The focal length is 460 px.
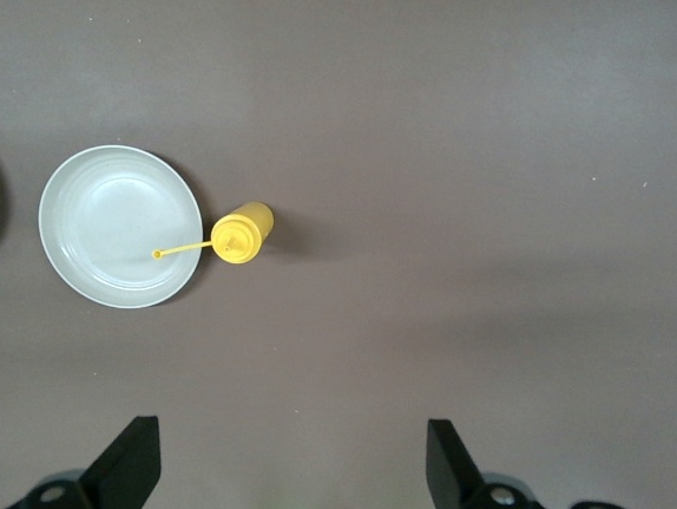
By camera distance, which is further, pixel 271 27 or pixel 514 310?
pixel 514 310

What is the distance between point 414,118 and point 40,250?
0.495 meters

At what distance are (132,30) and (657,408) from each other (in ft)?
2.721

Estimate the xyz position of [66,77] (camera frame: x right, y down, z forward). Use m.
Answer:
(-0.320, -0.208, 0.528)

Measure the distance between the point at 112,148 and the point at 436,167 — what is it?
1.257 ft

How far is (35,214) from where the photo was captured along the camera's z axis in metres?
0.559

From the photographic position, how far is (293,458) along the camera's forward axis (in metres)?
0.634

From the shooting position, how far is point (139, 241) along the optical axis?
564 mm

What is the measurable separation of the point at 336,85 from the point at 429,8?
0.134 m

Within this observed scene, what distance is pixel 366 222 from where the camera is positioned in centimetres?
56.7

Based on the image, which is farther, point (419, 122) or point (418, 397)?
point (418, 397)

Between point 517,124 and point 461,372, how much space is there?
32.3 cm

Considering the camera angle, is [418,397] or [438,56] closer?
[438,56]

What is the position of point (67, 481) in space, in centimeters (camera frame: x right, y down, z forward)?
(-6.6, 5.5, 10.8)

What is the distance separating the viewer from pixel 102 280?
0.568 metres

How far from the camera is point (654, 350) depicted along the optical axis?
612 millimetres

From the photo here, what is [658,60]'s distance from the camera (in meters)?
0.540

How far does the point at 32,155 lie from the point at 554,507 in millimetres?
851

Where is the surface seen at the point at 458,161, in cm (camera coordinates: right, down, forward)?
(14.4, -11.2, 55.6)

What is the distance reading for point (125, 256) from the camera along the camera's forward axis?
1.859 feet

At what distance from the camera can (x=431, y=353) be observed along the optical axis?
60.5 centimetres
